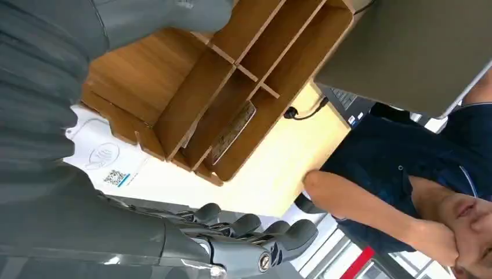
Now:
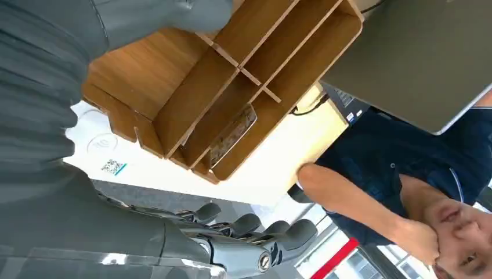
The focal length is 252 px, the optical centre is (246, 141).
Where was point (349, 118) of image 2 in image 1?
[351, 122]
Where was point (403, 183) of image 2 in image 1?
[413, 185]
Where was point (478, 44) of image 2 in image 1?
[469, 29]
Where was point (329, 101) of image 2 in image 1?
[329, 104]
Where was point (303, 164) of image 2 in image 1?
[307, 172]
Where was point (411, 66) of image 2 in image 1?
[405, 58]
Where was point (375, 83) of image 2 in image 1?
[371, 78]
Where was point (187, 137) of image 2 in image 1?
[188, 139]
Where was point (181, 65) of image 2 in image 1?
[179, 70]
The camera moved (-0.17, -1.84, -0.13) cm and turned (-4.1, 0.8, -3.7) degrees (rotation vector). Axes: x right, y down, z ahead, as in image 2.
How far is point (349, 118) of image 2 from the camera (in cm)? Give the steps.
Same point in image 1: (351, 122)
Lens distortion: small
Without the rotation = (351, 122) rotated by (4.1, -0.8, 3.7) degrees = (349, 111)
Shift in y = 111 − 118 = -7 px, too small to triangulate
Depth by eye ≈ 59.0 cm
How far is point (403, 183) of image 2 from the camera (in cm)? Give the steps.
Same point in image 1: (413, 185)
Lens distortion: small
Without the rotation = (413, 185) rotated by (4.1, -0.8, 3.7) degrees = (404, 177)
Shift in y = 177 − 183 = -6 px, too small to triangulate
Depth by eye ≈ 64.7 cm
